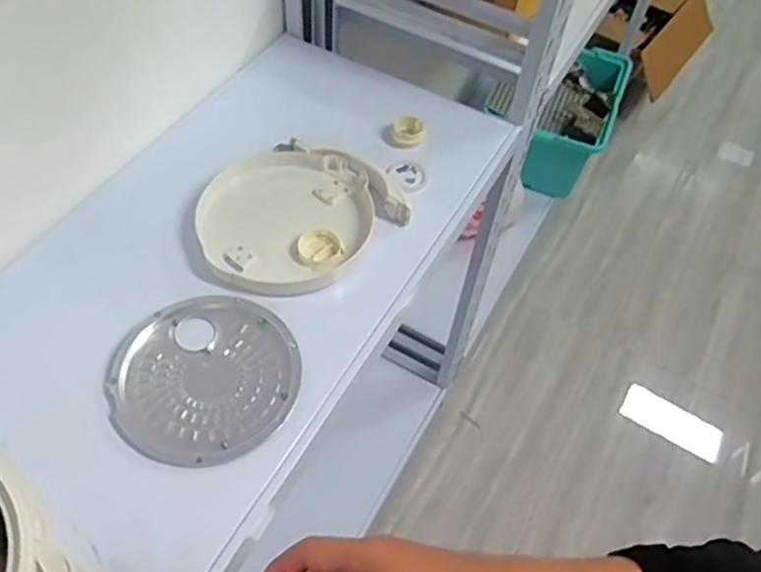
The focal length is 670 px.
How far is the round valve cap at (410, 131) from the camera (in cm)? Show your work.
Edges: (389, 131), (426, 131)
True size ≈ 4.9 cm
Size in pixels = 426 − 389 = 37 px
Depth = focal length × true size ÷ size in pixels = 670 × 4.9 ÷ 37 = 88.7 cm
